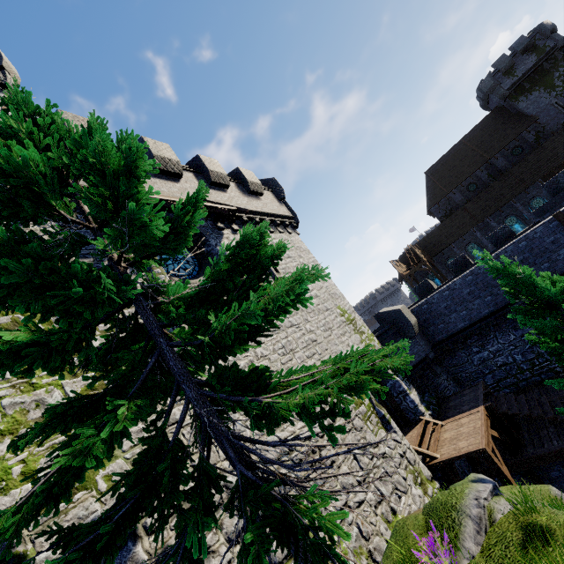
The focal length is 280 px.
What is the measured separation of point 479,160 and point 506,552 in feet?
151

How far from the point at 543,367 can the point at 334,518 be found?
19.4 m

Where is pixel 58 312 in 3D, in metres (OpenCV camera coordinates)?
(-2.38, 0.32, 3.00)

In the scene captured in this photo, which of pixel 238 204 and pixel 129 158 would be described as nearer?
pixel 129 158

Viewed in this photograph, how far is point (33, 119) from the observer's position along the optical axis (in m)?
4.87

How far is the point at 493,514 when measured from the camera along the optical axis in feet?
16.0

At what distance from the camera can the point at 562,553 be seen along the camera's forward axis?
3.82 meters

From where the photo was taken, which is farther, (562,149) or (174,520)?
(562,149)

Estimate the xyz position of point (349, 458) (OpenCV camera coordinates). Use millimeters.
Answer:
(2157, 5654, 9023)

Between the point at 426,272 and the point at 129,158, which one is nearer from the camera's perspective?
the point at 129,158

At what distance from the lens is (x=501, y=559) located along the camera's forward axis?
4.22 m

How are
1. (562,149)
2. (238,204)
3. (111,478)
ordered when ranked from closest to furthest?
(111,478), (238,204), (562,149)

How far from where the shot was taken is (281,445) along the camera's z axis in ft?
11.6

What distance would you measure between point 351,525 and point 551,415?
10.2 m

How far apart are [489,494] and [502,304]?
13924 millimetres

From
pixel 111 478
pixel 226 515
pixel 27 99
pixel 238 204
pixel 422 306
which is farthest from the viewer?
pixel 422 306

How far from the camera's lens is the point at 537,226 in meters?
14.8

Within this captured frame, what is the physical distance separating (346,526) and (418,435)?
24.2 feet

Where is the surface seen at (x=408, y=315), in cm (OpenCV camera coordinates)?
(773, 202, 1723)

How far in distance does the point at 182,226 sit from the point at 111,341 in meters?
2.18

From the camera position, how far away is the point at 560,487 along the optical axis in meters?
11.4

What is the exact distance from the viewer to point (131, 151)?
10.6 ft

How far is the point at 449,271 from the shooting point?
39.0 m
